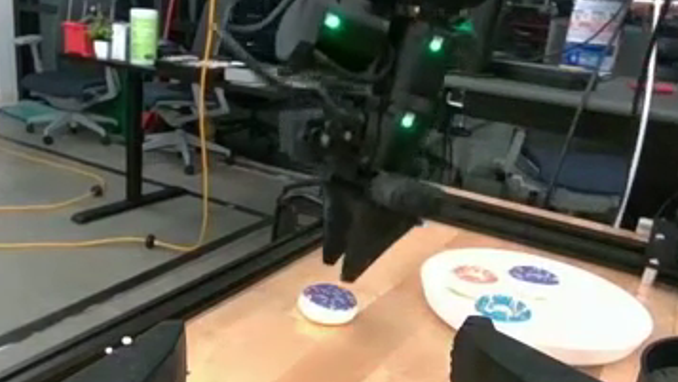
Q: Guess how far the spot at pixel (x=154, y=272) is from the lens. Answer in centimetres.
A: 247.3 cm
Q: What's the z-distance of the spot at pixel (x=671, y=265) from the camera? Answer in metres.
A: 0.701 m
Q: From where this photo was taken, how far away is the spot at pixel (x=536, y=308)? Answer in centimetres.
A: 55.2 cm
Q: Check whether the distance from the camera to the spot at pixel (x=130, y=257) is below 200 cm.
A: Nope
